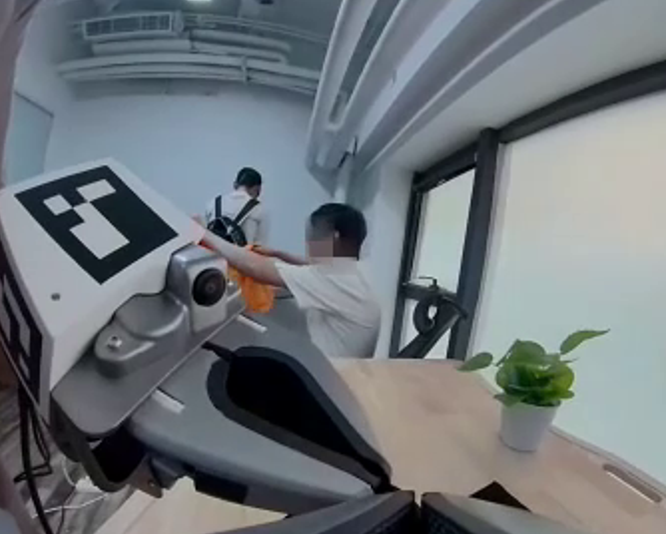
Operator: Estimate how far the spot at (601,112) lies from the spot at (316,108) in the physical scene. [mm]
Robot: 1624 millimetres.
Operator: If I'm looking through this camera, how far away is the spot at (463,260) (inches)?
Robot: 55.2 inches.
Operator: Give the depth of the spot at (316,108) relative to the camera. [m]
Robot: 1.993 metres.
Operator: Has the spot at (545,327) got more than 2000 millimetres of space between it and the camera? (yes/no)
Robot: No.
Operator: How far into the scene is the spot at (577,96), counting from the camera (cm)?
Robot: 84.0 centimetres.
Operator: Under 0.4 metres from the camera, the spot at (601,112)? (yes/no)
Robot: No.
